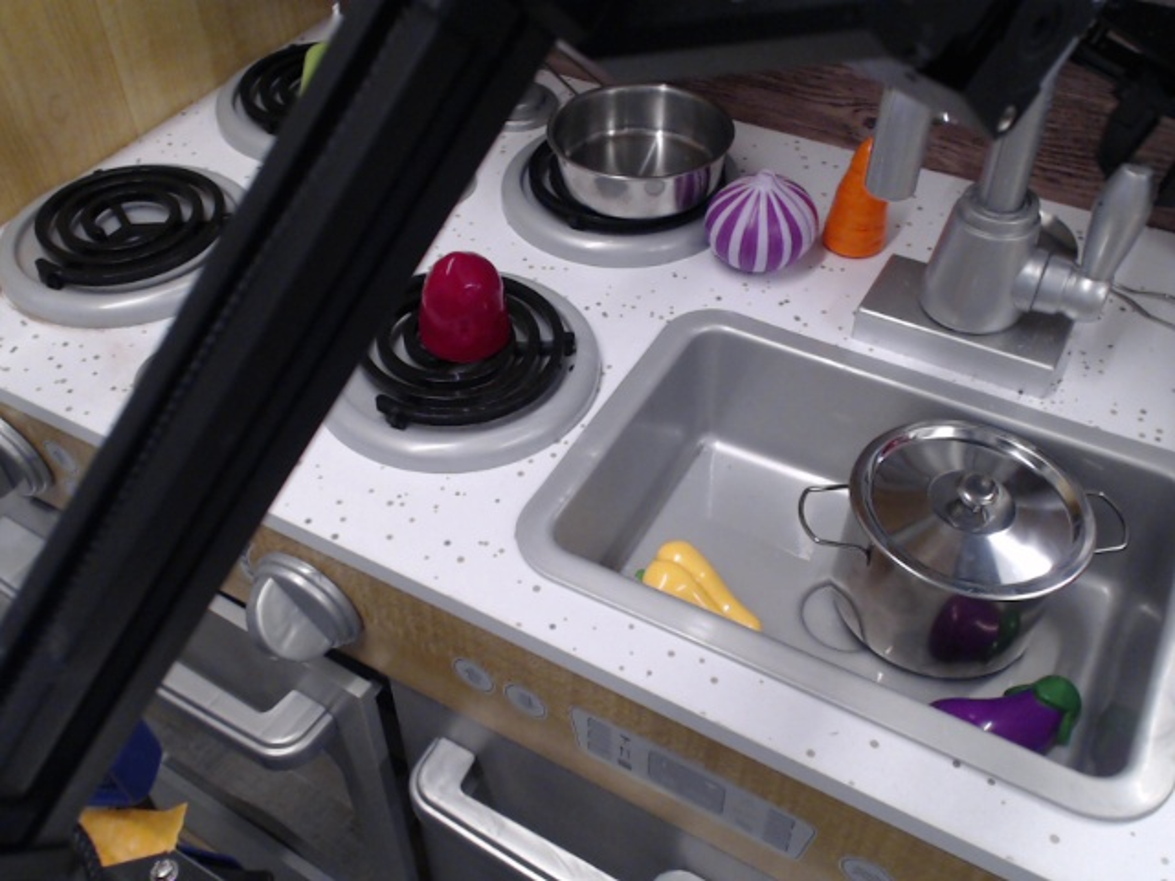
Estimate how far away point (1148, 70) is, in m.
0.43
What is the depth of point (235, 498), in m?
0.17
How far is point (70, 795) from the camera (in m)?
0.19
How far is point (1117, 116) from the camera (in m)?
0.45
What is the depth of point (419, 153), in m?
0.16
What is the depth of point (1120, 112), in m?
0.44
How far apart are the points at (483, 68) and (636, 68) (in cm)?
2.2
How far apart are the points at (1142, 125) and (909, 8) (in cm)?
36.1
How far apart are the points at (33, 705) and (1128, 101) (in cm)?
43.4
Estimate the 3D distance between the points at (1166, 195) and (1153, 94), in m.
0.05
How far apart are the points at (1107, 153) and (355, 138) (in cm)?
40.8
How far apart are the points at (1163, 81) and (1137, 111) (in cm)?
1.3
